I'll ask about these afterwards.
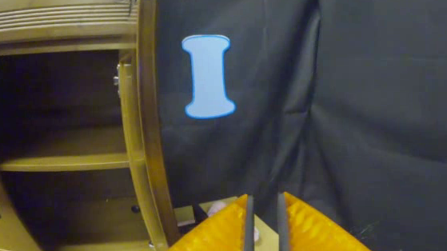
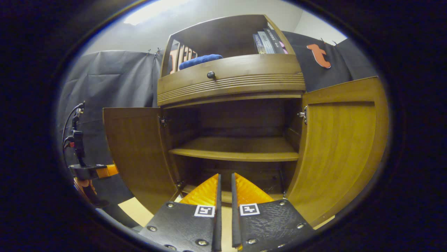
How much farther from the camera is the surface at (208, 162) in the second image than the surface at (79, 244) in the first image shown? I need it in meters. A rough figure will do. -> 0.28 meters
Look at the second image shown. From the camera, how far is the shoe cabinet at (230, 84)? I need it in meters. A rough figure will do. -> around 0.29 meters
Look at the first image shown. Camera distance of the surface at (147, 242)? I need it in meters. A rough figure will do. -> around 0.55 meters
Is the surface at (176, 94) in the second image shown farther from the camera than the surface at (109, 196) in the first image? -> no
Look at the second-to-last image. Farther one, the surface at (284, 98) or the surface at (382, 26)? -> the surface at (284, 98)
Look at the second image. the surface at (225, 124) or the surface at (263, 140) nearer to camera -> the surface at (263, 140)
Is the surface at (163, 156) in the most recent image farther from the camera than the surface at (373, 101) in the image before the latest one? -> no
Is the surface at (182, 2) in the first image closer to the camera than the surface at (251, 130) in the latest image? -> no
